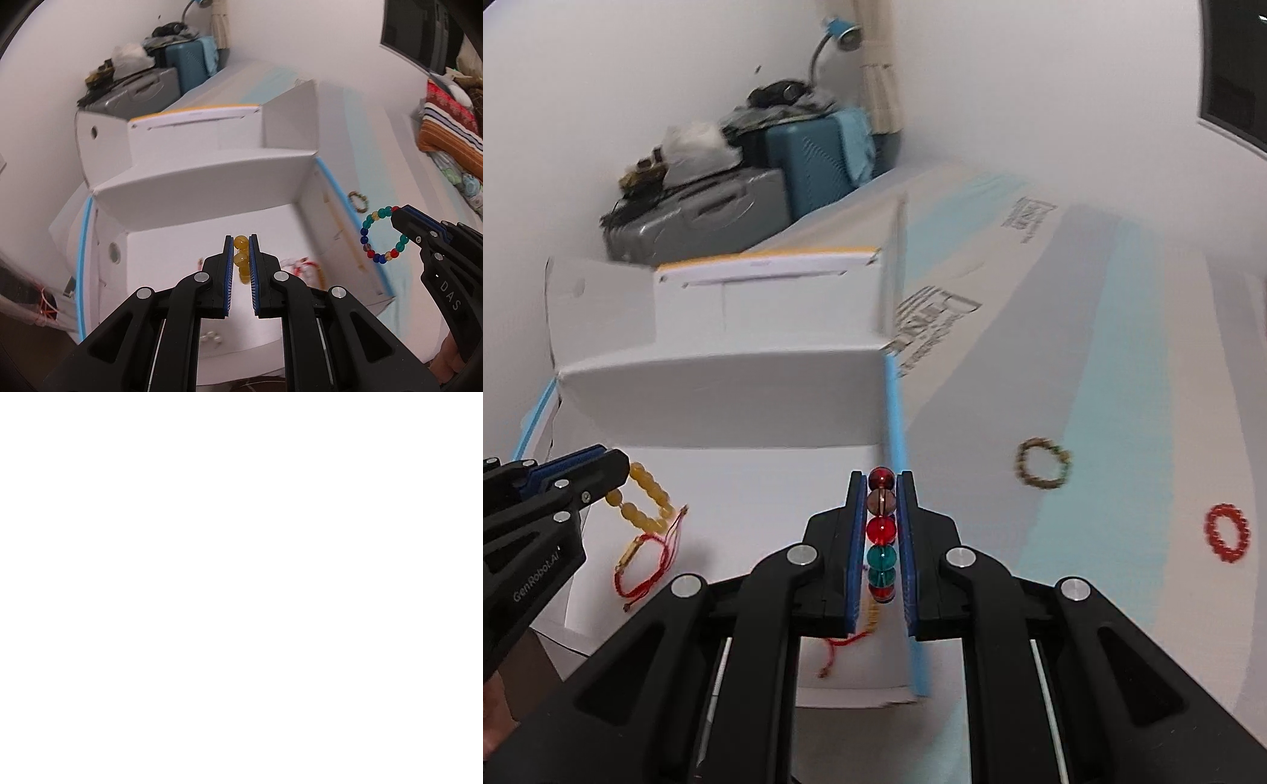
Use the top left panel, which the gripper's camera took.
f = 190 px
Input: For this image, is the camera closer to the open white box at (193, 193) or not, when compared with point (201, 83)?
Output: Yes
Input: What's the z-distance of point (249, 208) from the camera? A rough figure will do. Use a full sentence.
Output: The range from the camera to point (249, 208) is 326 millimetres.
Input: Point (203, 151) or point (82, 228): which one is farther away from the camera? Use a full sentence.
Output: In terms of distance to the camera, between point (203, 151) and point (82, 228) the larger belongs to point (203, 151).
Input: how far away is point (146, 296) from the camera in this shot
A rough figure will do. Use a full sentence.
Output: The z-distance from the camera to point (146, 296) is 58 millimetres.
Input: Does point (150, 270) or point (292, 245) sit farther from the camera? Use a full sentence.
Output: Between point (150, 270) and point (292, 245), the object deeper in the scene is point (292, 245).
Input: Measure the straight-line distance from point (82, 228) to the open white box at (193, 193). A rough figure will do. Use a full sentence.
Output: The distance separating point (82, 228) and the open white box at (193, 193) is roughly 164 millimetres.
